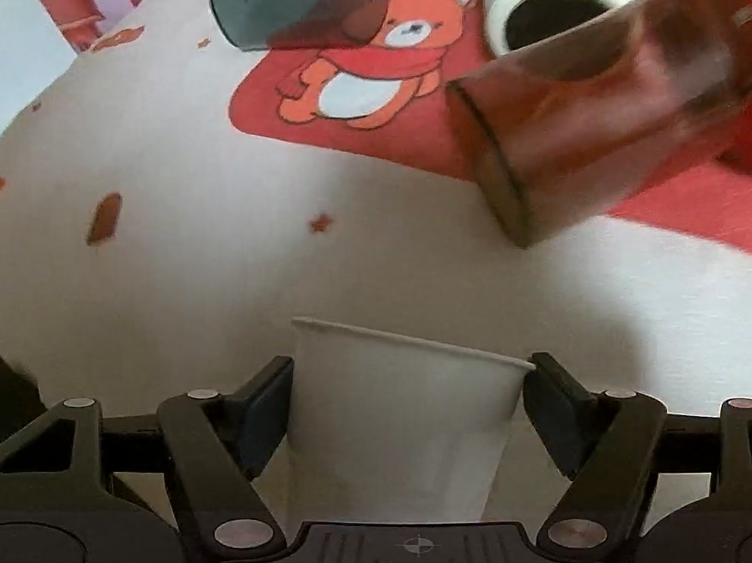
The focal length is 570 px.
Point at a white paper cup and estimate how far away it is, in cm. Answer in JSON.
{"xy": [398, 423], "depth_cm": 11.1}
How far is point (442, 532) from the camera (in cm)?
5.8
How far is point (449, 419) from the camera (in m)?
0.112
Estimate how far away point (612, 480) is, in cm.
6.7
